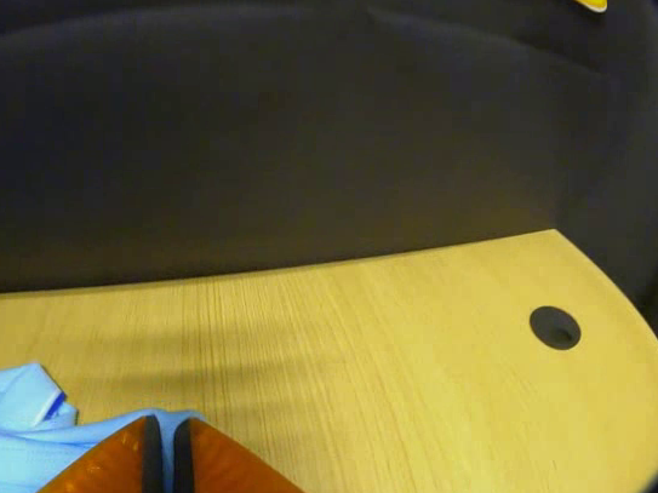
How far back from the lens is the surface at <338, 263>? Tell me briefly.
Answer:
Measured from the camera, the surface at <338, 263> is 0.355 m away.
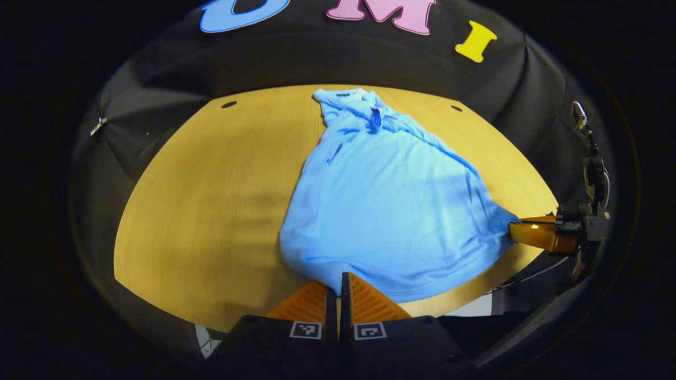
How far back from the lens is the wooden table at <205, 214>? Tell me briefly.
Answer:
Measured from the camera, the wooden table at <205, 214> is 0.203 m away.
